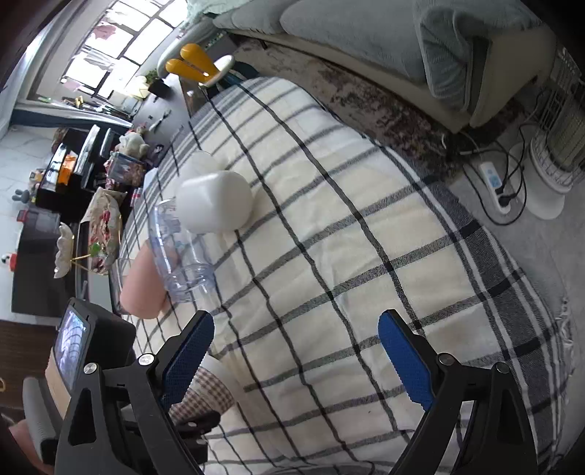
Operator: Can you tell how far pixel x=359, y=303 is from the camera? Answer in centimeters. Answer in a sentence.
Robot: Pixel x=359, y=303 has a depth from the camera of 17.8 centimeters.
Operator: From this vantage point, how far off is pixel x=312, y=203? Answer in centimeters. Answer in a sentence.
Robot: In this image, the depth of pixel x=312, y=203 is roughly 21.1 centimeters.
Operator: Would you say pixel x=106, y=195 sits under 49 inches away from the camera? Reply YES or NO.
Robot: YES
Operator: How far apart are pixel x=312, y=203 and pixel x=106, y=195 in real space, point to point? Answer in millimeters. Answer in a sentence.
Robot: Pixel x=312, y=203 and pixel x=106, y=195 are 726 millimeters apart.
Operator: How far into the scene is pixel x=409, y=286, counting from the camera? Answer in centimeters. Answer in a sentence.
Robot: The estimated depth of pixel x=409, y=286 from the camera is 16.0 centimeters.
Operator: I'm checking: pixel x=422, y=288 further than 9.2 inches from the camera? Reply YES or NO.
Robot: NO
